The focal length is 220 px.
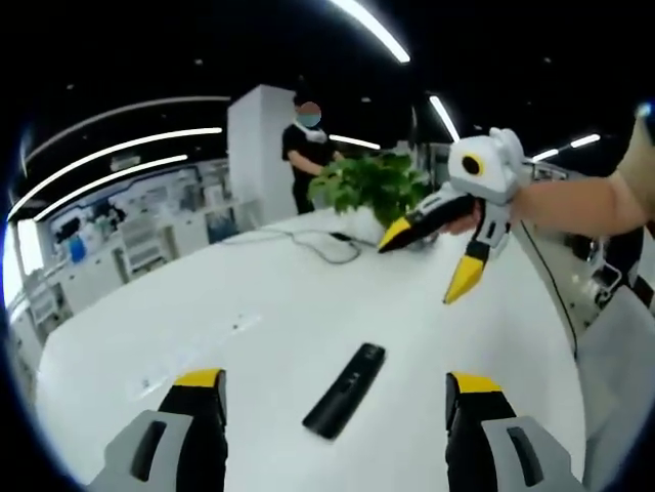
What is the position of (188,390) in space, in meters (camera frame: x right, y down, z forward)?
(-0.066, 0.055, 0.067)

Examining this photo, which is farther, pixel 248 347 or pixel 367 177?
pixel 367 177

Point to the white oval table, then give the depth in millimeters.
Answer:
(255, 308), 407 millimeters

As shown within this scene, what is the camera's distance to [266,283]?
50.2 centimetres

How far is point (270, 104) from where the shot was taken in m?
2.323

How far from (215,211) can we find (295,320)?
268.7 cm

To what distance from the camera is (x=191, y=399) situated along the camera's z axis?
0.062 meters

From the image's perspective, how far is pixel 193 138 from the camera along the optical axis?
2.842 m

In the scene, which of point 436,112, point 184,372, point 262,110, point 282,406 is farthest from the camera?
point 436,112

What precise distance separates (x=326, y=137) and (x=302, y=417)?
1.634 m

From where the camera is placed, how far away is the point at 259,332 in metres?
0.339

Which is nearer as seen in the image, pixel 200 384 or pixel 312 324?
pixel 200 384

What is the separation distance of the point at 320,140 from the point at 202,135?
325.9 cm

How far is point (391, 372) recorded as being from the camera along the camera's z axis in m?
0.256

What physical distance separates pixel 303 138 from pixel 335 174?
3.004 feet

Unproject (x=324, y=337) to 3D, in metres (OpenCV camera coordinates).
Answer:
(-0.022, 0.114, 0.328)

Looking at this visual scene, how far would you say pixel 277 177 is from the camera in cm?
276.4

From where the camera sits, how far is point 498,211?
183mm
